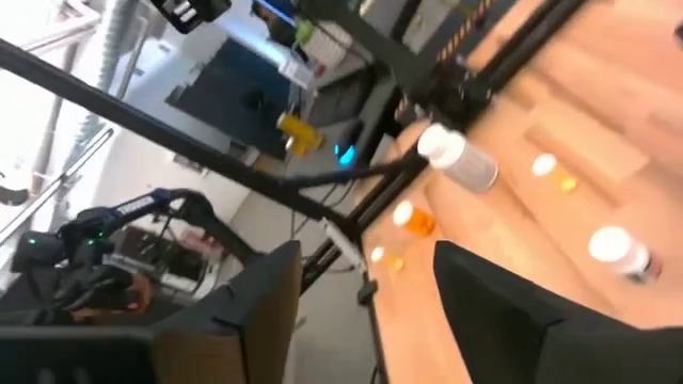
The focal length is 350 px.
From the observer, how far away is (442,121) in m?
0.713

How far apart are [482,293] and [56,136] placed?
5.904 m

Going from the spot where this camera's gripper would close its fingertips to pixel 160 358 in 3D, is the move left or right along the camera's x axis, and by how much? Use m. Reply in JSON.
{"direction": "left", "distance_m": 0.029}

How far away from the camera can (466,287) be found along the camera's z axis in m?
0.084

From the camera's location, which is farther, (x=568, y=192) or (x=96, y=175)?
(x=96, y=175)

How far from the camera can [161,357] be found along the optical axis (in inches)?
1.45

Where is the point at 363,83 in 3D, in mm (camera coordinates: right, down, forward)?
(77, -328, 1019)

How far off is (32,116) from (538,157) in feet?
17.923

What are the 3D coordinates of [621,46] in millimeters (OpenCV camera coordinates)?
(394, -206, 475)

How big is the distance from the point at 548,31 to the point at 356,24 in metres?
0.331

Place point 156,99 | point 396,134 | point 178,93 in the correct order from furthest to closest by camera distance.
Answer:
point 156,99, point 178,93, point 396,134

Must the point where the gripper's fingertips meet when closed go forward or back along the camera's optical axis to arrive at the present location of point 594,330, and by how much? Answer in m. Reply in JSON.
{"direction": "back", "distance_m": 0.053}

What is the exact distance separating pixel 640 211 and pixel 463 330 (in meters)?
0.410

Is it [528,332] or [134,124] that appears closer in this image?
[528,332]

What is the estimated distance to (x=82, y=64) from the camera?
4.372 metres

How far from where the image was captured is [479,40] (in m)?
0.778

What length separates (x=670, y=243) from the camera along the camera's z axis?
33.8 cm

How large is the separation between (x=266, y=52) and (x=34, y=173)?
3350mm

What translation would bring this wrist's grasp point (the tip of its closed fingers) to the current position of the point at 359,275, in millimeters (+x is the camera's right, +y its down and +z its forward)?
(38, 159, 659)

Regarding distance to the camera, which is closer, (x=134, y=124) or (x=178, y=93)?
(x=134, y=124)

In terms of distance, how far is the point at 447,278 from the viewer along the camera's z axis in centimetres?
9.6

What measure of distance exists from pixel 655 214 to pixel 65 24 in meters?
5.269

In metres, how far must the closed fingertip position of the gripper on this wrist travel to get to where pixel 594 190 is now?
0.437

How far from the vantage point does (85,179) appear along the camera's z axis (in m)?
4.839

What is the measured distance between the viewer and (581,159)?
1.488ft

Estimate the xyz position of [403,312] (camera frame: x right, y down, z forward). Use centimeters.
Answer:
(11.6, 20.4, 60.4)

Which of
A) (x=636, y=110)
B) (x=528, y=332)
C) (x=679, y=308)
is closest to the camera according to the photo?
(x=528, y=332)
